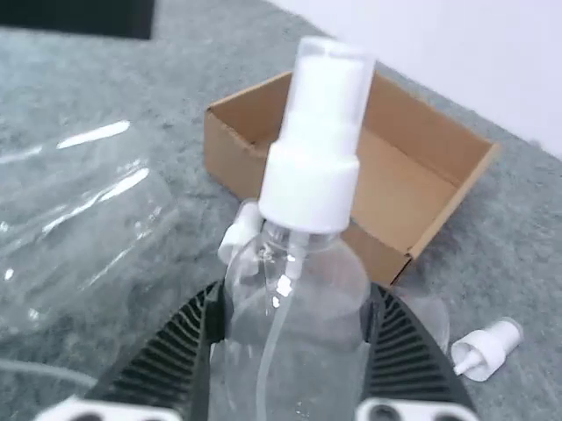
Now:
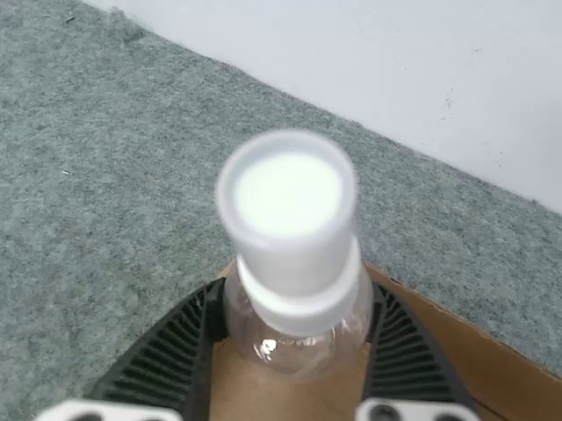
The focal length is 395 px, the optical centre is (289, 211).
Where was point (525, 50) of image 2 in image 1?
[472, 21]
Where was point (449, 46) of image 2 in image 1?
[433, 18]
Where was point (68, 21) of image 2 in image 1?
out of view
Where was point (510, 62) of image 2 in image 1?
[464, 28]
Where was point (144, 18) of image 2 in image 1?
out of view
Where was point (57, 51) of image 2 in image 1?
out of view
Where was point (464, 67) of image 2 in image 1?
[440, 31]
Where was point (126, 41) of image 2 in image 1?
out of view
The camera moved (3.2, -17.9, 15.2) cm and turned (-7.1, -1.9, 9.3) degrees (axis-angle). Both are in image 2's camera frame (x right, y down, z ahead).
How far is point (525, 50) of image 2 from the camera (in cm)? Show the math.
Match in image 1: (472, 21)
Lens distortion: small
With the camera's turn undone = (472, 21) rotated by (7.1, 1.9, -9.3) degrees = (462, -79)
Parallax in y = -79 - 50 = -129 px
Pixels from centre = -79 - 211 = -290 px
Depth = (focal length * move down - pixels from centre * move ahead) / parallax = (395 * (-17.9) - (-290) * 15.2) / (-129) = (-7070.5 - (-4408)) / (-129) = -2662.5 / (-129) = 20.6 cm
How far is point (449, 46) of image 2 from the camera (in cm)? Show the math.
Match in image 1: (433, 18)
Lens distortion: small
With the camera's turn undone = (433, 18) rotated by (7.1, 1.9, -9.3) degrees = (419, -74)
Parallax in y = -74 - 46 = -120 px
Pixels from centre = -74 - 211 = -285 px
Depth = (focal length * move down - pixels from centre * move ahead) / parallax = (395 * (-17.9) - (-285) * 15.2) / (-120) = (-7070.5 - (-4332)) / (-120) = -2738.5 / (-120) = 22.8 cm
